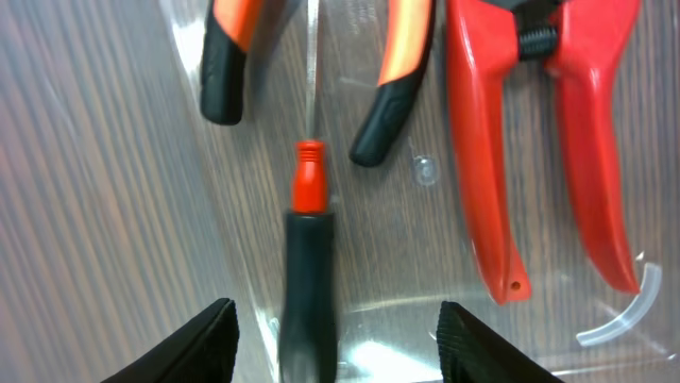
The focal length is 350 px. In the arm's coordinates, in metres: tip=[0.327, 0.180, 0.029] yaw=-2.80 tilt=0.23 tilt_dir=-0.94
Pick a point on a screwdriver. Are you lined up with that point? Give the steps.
Screwdriver: pixel (308, 336)
Spot straight below the gripper: (344, 257)
Offset right in the image ~ -0.011 m
Offset up in the image ~ -0.020 m
Image right, in the arm's axes = (cos(yaw), sin(yaw)) = (cos(-2.80), sin(-2.80)) = (-0.942, -0.335)
Image up, in the arm's axes = (-sin(yaw), cos(yaw)) = (0.335, -0.942)
Move = offset right * image right + offset up * image up = -0.011 * (-0.942, -0.335) + (-0.020) * (0.335, -0.942) = (0.004, 0.023) m
Goal = tip + move = (0.327, 0.180) + (0.004, 0.023) = (0.331, 0.203) m
Length of the move = sqrt(0.004**2 + 0.023**2) = 0.023 m
Lined up (within 0.02 m)? 0.023 >= 0.02, so no
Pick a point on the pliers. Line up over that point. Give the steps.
Pliers: pixel (504, 32)
Spot straight below the gripper: (344, 257)
Offset right in the image ~ 0.046 m
Offset up in the image ~ 0.078 m
Image right, in the arm's axes = (cos(yaw), sin(yaw)) = (cos(-2.80), sin(-2.80)) = (-0.942, -0.335)
Image up, in the arm's axes = (-sin(yaw), cos(yaw)) = (0.335, -0.942)
Move = offset right * image right + offset up * image up = 0.046 * (-0.942, -0.335) + 0.078 * (0.335, -0.942) = (-0.017, -0.089) m
Goal = tip + move = (0.327, 0.180) + (-0.017, -0.089) = (0.310, 0.091) m
Length of the move = sqrt((-0.017)**2 + (-0.089)**2) = 0.091 m
Lined up to begin with (within 0.02 m)? 0.091 >= 0.02, so no
